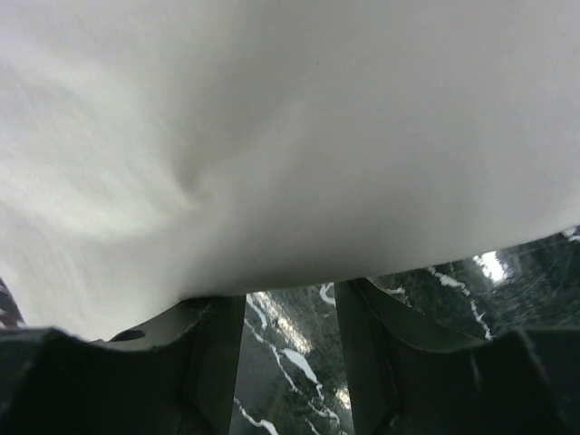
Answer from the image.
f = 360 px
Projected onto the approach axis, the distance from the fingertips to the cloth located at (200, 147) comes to 0.4 inches.
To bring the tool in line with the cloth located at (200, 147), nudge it left.
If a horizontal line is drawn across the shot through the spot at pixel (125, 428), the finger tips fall above it.
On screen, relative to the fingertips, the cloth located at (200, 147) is higher.
